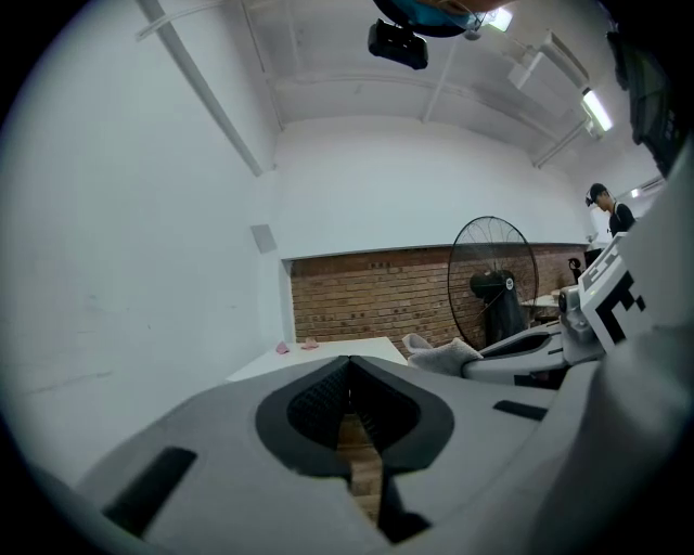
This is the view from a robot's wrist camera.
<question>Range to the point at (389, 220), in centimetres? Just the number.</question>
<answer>127.1</answer>
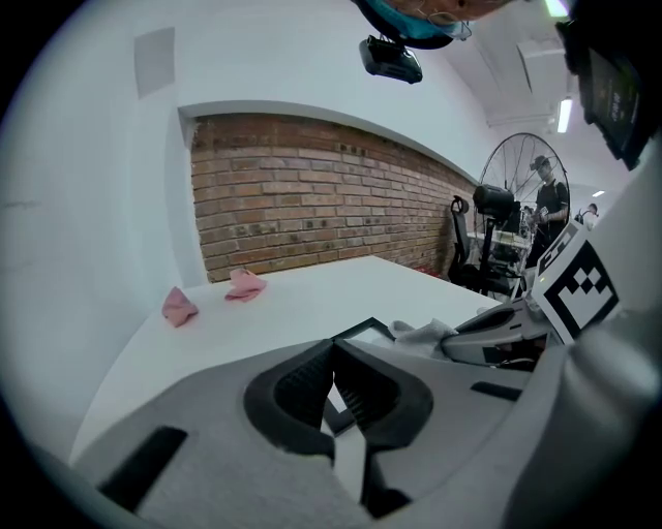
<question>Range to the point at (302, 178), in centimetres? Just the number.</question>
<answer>67.3</answer>
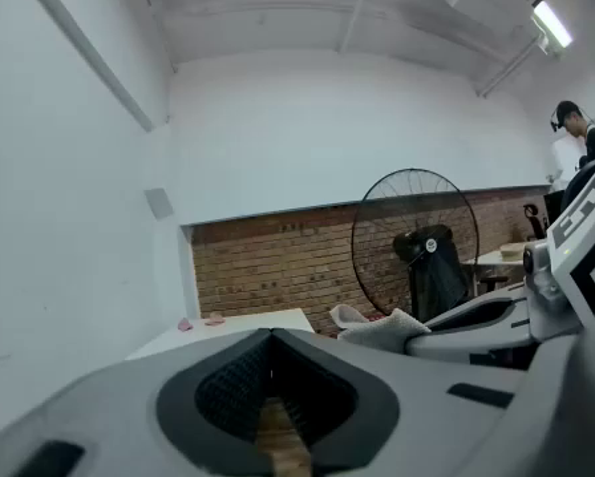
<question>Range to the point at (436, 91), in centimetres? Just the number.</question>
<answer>177.1</answer>
